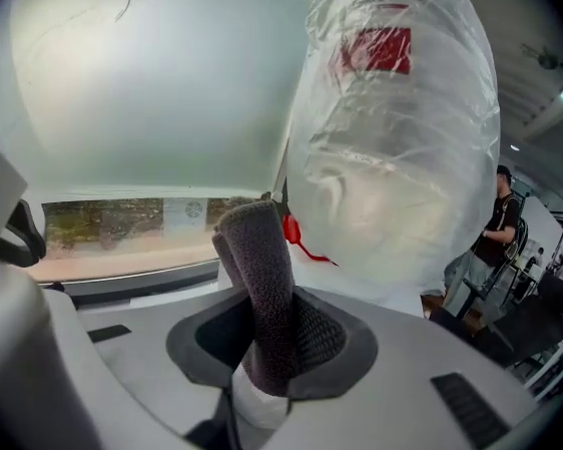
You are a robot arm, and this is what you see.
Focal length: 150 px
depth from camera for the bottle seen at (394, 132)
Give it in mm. 89 mm
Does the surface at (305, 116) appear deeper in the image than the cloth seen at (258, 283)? yes
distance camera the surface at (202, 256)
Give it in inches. 28.3 in
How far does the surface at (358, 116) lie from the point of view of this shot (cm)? 9.9 cm
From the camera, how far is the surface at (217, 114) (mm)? 445 mm
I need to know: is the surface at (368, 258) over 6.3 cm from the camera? yes
